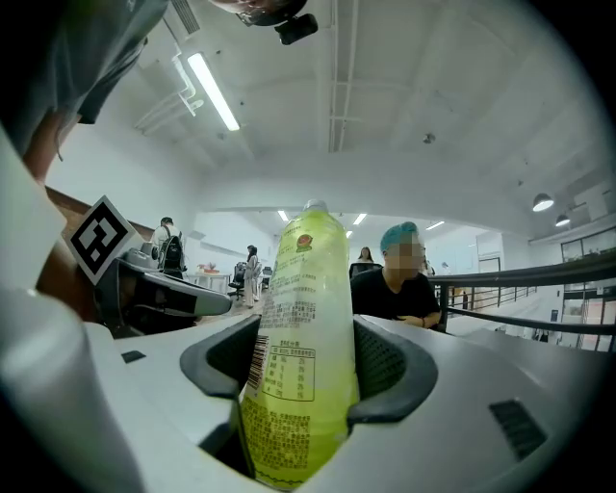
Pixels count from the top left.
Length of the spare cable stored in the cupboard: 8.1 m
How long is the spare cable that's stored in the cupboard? The spare cable is 8.1 m long.
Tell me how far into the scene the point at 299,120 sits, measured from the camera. ~2.08 metres
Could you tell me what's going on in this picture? A fisheye view shows a gripper around a labelled bottle of yellow-green liquid, with several people in a bright white indoor space behind it.
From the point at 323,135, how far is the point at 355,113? ~0.68 metres
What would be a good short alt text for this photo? A gripper's dark jaws around a yellow-green drink bottle in a white room.
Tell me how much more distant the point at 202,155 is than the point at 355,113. ~0.52 metres
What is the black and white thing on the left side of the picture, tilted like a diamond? A square marker with a black-and-white pattern
